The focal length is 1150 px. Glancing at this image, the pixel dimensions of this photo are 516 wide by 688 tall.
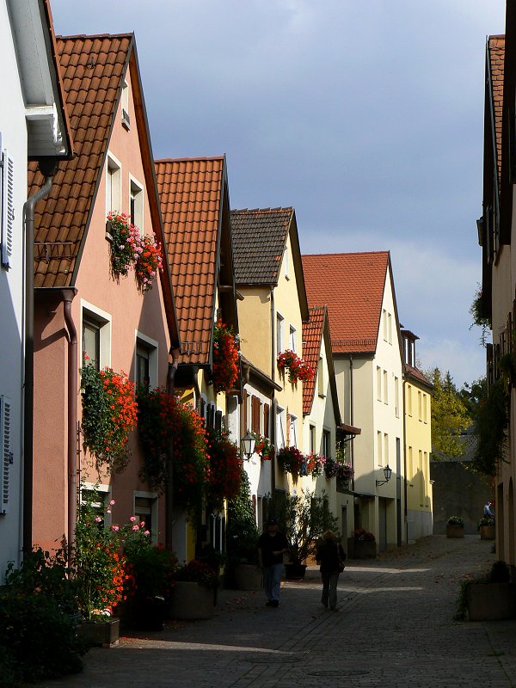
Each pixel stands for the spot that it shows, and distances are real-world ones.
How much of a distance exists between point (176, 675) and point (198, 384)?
10602mm

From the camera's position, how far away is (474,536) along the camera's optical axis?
181ft

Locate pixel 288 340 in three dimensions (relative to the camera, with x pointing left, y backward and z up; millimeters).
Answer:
(-917, -34625, 116)

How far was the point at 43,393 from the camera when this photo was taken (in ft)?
48.6

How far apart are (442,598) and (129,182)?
1029cm

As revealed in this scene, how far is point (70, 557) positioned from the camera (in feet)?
47.6

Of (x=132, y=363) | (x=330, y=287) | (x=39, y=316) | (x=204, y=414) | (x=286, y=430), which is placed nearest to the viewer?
(x=39, y=316)

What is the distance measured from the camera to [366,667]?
40.8 ft

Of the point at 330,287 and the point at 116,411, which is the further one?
the point at 330,287

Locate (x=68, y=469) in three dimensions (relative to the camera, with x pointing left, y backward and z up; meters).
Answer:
(2.43, -14.77, -1.60)

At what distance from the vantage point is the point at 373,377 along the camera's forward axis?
153 feet

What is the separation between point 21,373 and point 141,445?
17.2ft

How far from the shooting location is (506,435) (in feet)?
63.4

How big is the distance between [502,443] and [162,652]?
7920 millimetres

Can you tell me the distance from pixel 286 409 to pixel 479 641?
1971 centimetres

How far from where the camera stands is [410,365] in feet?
193

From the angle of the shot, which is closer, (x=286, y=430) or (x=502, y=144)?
(x=502, y=144)

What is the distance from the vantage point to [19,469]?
13.1m

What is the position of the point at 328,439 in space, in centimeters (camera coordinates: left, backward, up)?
(-255, -4138, -341)

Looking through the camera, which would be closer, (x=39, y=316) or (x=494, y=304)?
(x=39, y=316)

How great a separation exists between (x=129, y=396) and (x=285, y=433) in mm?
18493

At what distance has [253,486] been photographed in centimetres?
2928

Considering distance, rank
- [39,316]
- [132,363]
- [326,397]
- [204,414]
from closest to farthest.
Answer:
1. [39,316]
2. [132,363]
3. [204,414]
4. [326,397]
